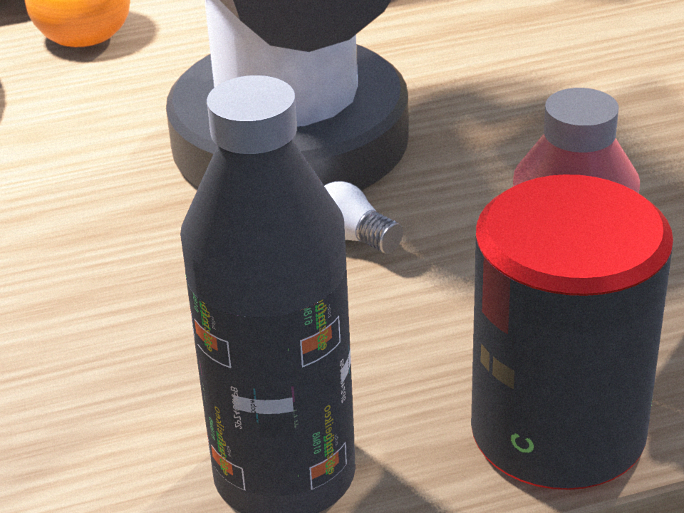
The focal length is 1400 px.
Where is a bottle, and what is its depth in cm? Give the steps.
Pixel: (269, 309)
Endpoints: (188, 299), (347, 290)
Size in pixels = sqrt((347 - 188)**2 + (299 - 290)**2) = 159 px
Actual size ~ 5.8 cm
Distance = focal length * actual size / size in pixels = 1400 * 5.8 / 159 = 51.1 cm
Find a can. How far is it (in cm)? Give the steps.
Pixel: (567, 328)
Endpoints: (541, 486), (582, 175)
Size in pixels = sqrt((582 - 541)**2 + (486 - 175)**2) = 314 px
Actual size ~ 12.6 cm
Distance = focal length * actual size / size in pixels = 1400 * 12.6 / 314 = 56.2 cm
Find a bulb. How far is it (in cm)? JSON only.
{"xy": [365, 219], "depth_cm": 68.7}
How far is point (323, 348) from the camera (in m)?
0.515
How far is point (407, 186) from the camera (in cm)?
74.5
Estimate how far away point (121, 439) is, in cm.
60.1
